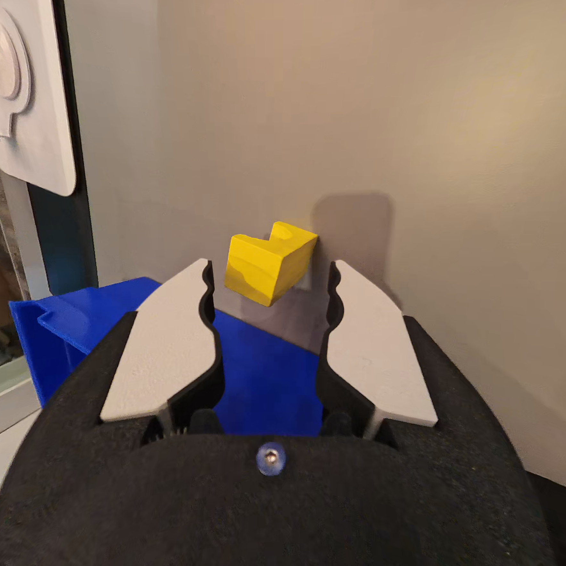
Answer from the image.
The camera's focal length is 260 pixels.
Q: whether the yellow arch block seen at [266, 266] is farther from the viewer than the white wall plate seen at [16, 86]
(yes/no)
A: No
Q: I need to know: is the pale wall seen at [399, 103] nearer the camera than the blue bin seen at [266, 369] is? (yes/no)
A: Yes
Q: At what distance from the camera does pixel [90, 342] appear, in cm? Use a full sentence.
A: Seen from the camera, pixel [90, 342] lies at a depth of 15.6 centimeters.
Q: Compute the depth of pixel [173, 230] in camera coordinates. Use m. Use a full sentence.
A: The z-distance from the camera to pixel [173, 230] is 0.228 meters.
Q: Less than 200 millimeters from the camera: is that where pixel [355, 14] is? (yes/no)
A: Yes
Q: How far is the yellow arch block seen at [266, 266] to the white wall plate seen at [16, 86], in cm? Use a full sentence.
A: The Euclidean distance from the yellow arch block seen at [266, 266] to the white wall plate seen at [16, 86] measures 32.1 centimeters.
